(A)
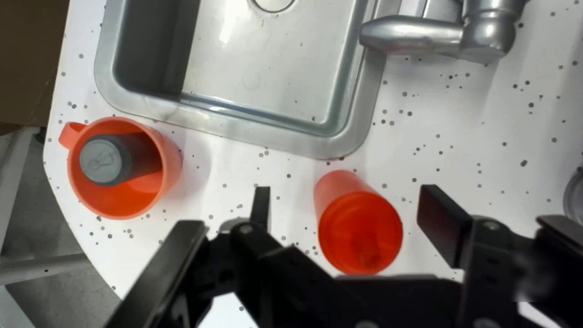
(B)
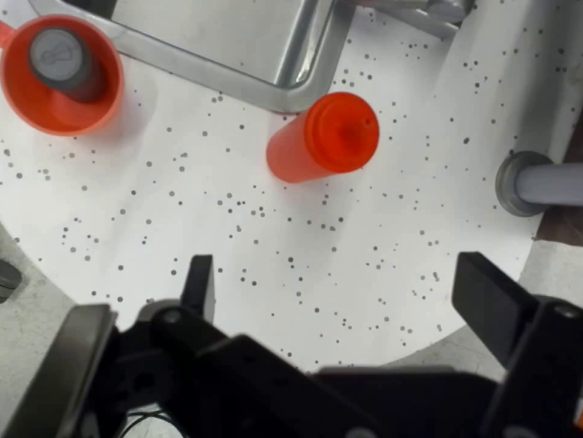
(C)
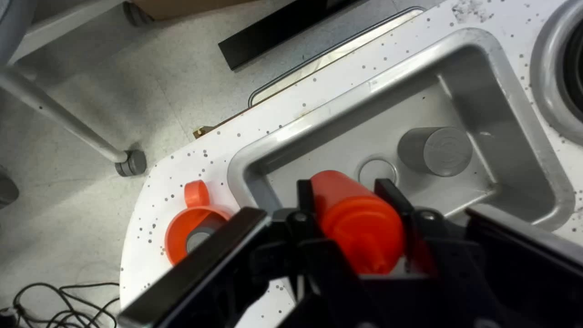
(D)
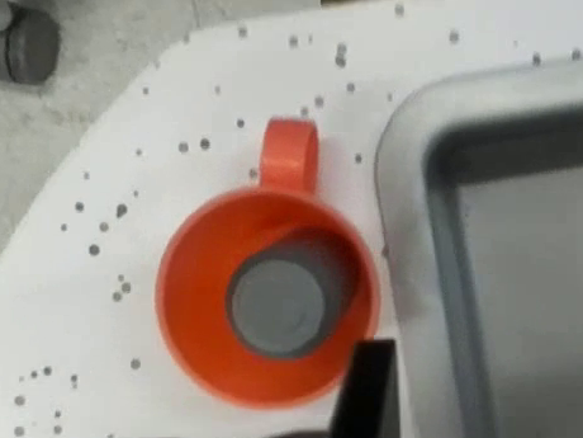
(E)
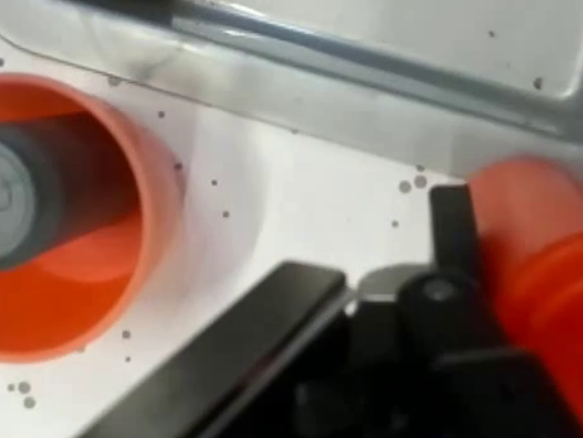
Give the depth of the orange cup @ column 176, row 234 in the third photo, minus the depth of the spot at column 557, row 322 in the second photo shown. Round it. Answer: 16 centimeters
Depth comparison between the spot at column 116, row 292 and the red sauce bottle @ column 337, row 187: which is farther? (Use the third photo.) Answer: The spot at column 116, row 292
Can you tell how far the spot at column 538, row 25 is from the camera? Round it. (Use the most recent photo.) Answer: 27 centimeters
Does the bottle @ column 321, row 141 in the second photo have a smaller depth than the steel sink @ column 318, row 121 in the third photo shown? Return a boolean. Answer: True
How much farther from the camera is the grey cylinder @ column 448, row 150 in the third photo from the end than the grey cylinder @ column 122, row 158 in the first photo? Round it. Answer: 12 centimeters
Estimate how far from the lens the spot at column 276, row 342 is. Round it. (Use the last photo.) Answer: 11 centimeters
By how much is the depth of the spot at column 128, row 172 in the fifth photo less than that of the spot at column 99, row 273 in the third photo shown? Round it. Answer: 67 centimeters
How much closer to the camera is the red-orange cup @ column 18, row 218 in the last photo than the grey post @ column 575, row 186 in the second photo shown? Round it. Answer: 9 centimeters
